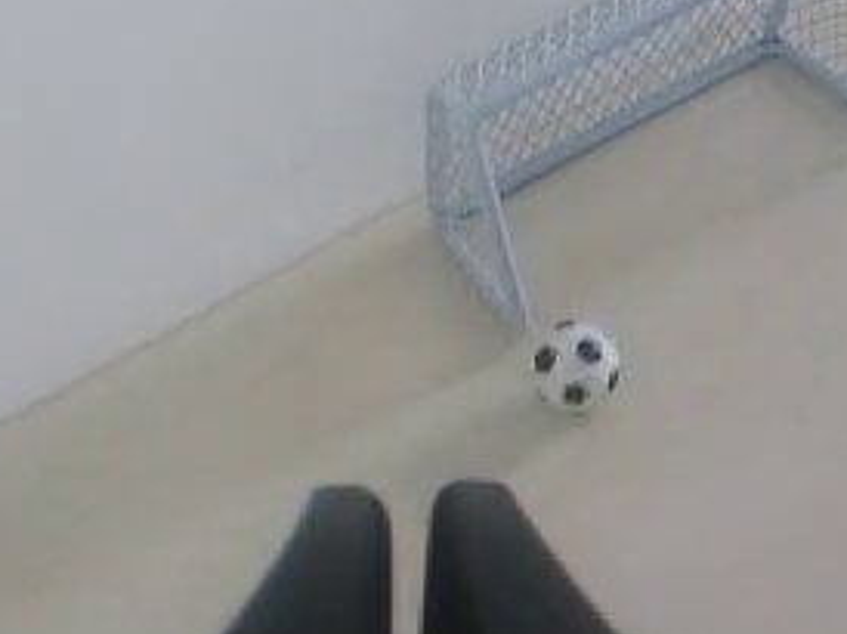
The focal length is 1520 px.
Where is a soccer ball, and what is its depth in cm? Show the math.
Location: (579, 363)
Edge pixels: (576, 323), (576, 412)
Size in pixels = 412 - 323 = 89 px
Real size: about 3.7 cm
Depth = focal length * real size / size in pixels = 1520 * 3.7 / 89 = 63.2 cm
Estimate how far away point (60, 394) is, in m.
0.703
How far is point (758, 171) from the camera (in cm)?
69.0
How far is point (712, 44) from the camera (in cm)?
73.9
